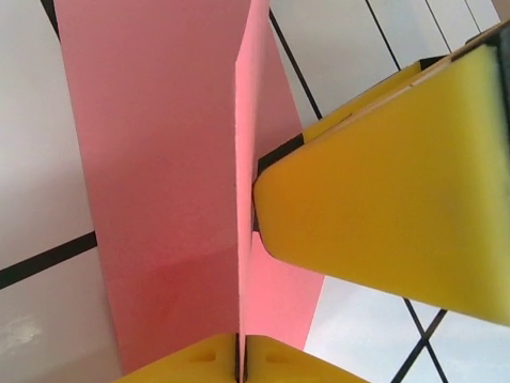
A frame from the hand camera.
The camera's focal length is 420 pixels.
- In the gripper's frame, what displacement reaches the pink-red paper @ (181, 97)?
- 1.9 cm to the left, 4.2 cm up, 6.8 cm forward
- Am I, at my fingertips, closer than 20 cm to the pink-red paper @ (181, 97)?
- Yes
